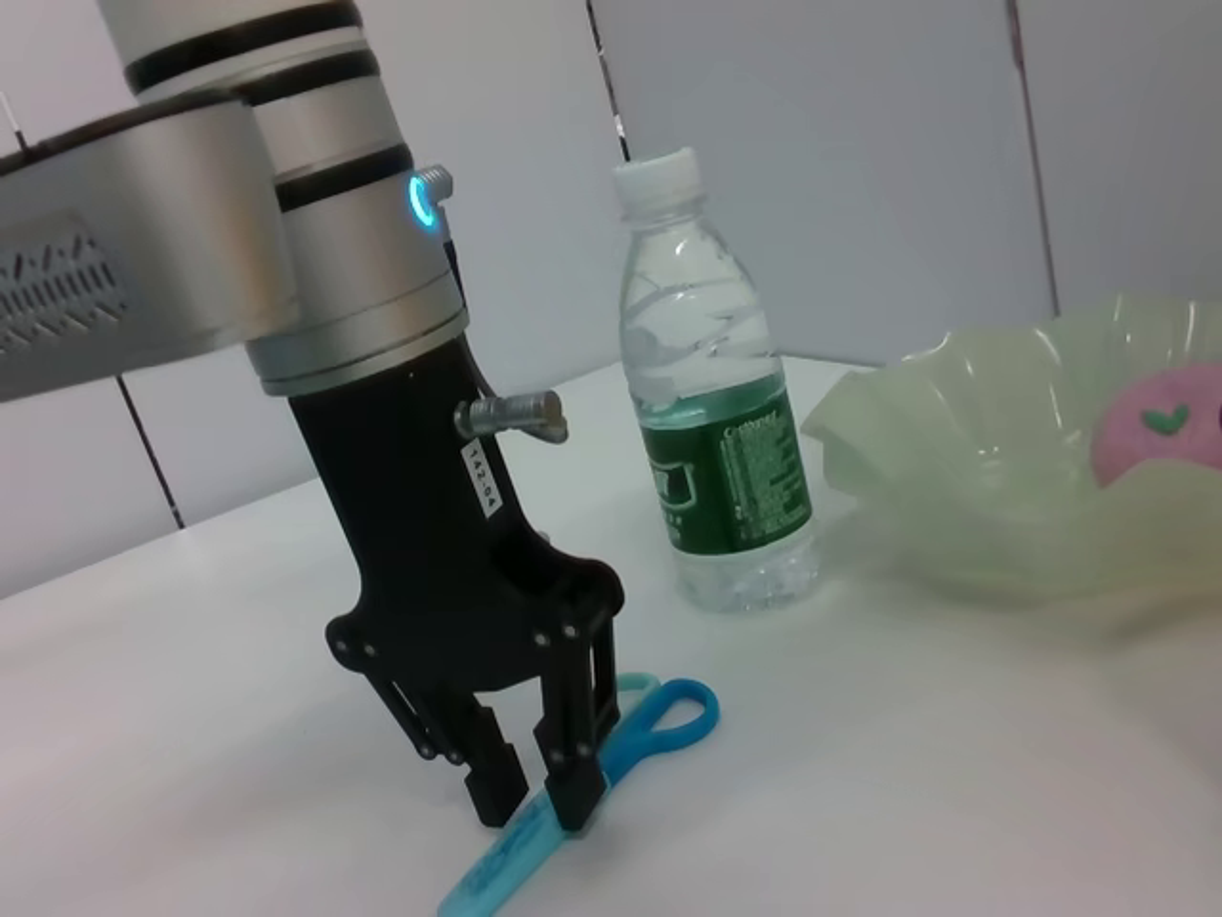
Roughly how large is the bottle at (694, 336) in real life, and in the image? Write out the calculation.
Real size: about 17.4 cm
Opposite edges: (648, 160), (765, 605)
Apparent size = sqrt((765 - 648)^2 + (605 - 160)^2) = 460 px
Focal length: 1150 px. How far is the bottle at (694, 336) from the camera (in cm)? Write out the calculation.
Distance = focal length * real size / apparent size = 1150 * 17.4 / 460 = 43.5 cm
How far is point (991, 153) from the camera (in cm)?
58.1
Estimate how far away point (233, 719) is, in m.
0.487
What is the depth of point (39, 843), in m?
0.431
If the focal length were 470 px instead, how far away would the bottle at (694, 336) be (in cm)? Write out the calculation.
Distance = focal length * real size / apparent size = 470 * 17.4 / 460 = 17.8 cm
